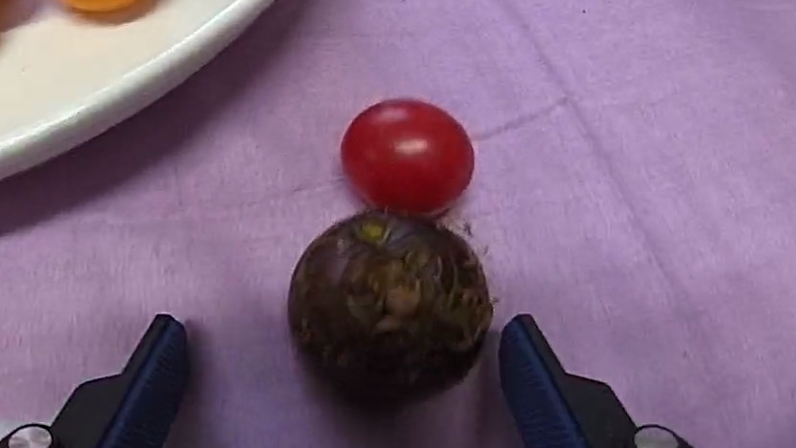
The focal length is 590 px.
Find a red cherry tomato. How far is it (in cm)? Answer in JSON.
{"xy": [408, 157], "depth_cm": 12.5}
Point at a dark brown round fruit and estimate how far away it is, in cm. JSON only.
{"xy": [388, 307], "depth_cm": 10.7}
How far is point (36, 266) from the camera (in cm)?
12.5
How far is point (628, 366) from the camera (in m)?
0.123
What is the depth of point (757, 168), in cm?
15.5
